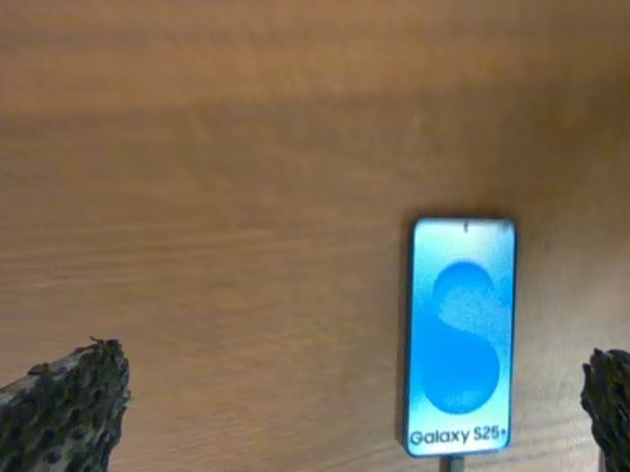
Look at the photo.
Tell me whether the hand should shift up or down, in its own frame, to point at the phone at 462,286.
down
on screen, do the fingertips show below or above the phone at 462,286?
below
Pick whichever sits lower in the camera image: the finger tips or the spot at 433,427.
the spot at 433,427
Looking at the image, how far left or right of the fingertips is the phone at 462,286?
right by 6.6 cm
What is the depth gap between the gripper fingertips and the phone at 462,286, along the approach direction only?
approx. 20.9 cm
